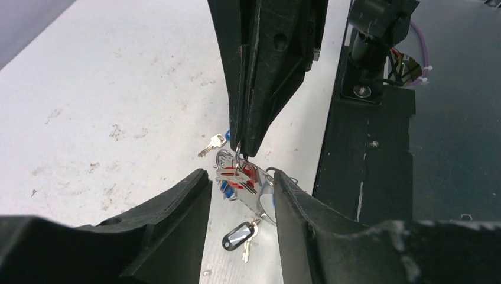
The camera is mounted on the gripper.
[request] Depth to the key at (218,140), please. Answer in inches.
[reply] About 16.8 in
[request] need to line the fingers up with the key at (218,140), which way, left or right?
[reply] Left
